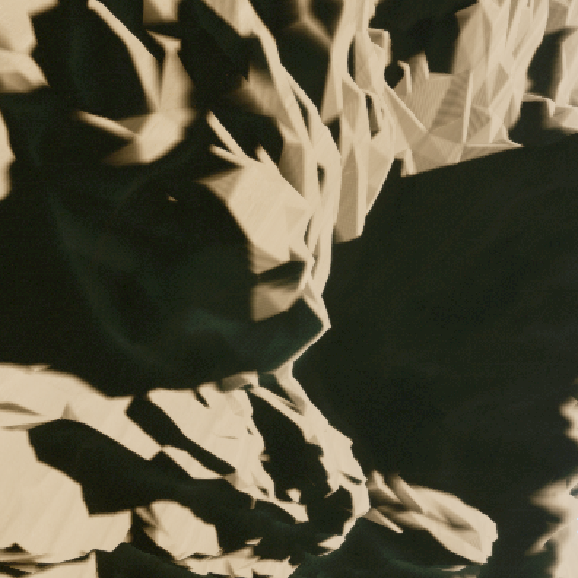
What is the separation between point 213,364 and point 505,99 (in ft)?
53.1

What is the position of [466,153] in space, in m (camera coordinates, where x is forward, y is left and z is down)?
(19.38, -7.20, -5.36)

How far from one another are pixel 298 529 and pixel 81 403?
1113 cm

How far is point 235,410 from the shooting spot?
13872mm

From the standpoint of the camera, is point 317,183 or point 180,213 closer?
point 180,213

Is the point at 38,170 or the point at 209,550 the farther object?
the point at 209,550

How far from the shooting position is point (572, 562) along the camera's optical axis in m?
29.1

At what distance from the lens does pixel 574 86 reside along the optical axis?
22615 mm

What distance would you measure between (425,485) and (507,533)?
692 cm

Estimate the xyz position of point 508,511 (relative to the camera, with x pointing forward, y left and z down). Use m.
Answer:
(23.09, -11.40, 11.59)

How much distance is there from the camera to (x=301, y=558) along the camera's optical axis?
18.2 metres

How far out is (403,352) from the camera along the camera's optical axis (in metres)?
22.8

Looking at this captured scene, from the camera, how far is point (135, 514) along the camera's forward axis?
40.8ft

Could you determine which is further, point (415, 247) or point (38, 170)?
point (415, 247)

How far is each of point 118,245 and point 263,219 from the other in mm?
2809

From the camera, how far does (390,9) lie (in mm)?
16727

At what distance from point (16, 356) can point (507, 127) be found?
20.1 m

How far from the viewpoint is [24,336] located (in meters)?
9.29

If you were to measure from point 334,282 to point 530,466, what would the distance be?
46.7ft

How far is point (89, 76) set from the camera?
8459 mm

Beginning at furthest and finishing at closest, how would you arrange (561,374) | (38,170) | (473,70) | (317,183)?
(561,374) → (473,70) → (317,183) → (38,170)

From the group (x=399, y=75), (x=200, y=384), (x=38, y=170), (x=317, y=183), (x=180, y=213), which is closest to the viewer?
(x=180, y=213)

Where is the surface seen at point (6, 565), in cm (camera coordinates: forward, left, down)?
(919, 579, 570)
